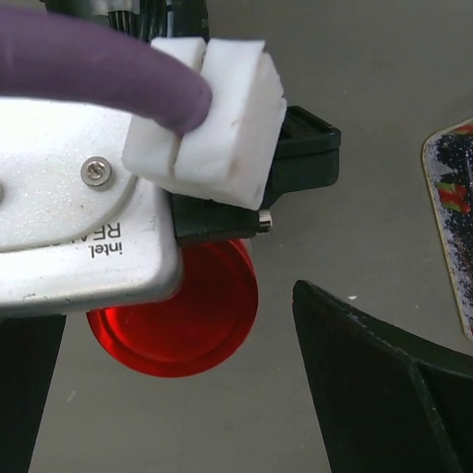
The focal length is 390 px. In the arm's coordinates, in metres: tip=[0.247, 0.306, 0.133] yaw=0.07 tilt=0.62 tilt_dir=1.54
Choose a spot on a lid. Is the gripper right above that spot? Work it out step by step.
Lid: pixel (194, 330)
Spot straight below the gripper: (179, 292)
Error right in the picture ~ 0.005 m
Error up in the picture ~ -0.012 m
Picture right, in the arm's axes = (cos(yaw), sin(yaw)) = (cos(0.07), sin(0.07)) = (0.998, 0.070)
Picture up, in the arm's axes = (-sin(yaw), cos(yaw)) = (-0.070, 0.998)
Move = error right * picture right + error up * picture up = 0.005 * (0.998, 0.070) + (-0.012) * (-0.070, 0.998) = (0.006, -0.012) m
New position = tip + move = (0.247, 0.306) + (0.006, -0.012) = (0.253, 0.294) m
Distance to move = sqrt(0.006**2 + (-0.012)**2) = 0.013 m
Lined up (within 0.02 m)? 0.013 < 0.02, so yes
